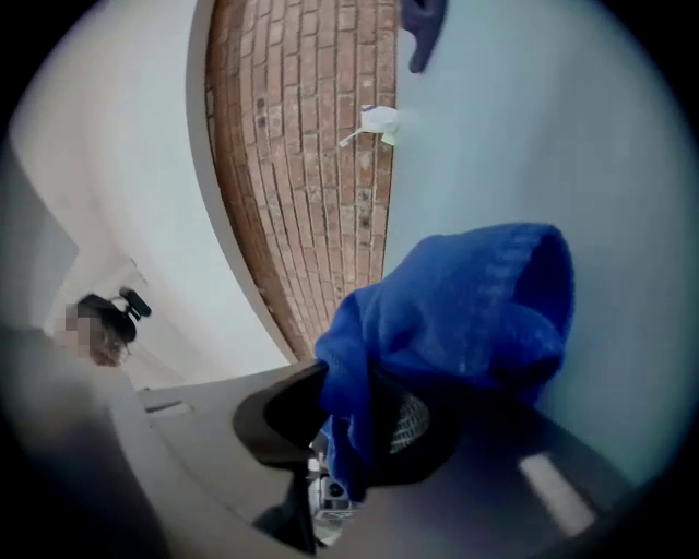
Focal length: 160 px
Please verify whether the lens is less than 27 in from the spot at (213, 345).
nope
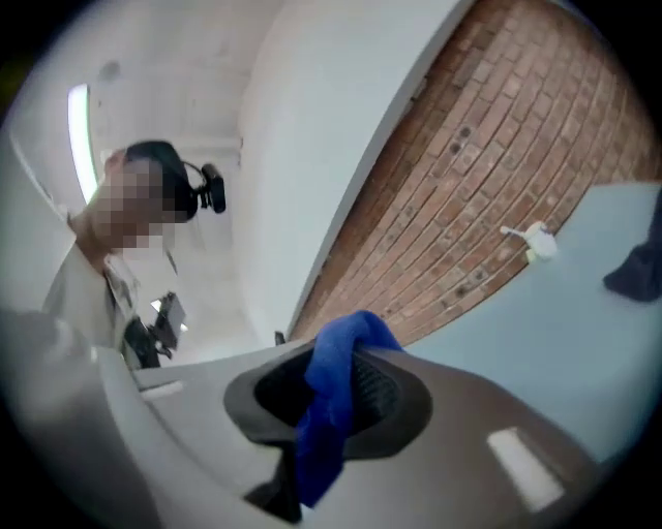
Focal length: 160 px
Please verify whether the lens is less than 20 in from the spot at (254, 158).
nope
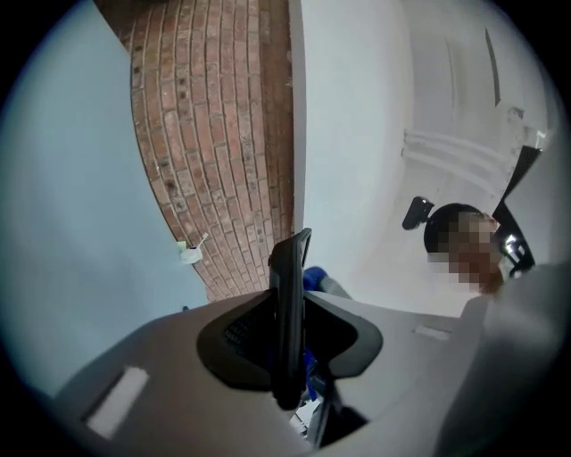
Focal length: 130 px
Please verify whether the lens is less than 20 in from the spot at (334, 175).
nope
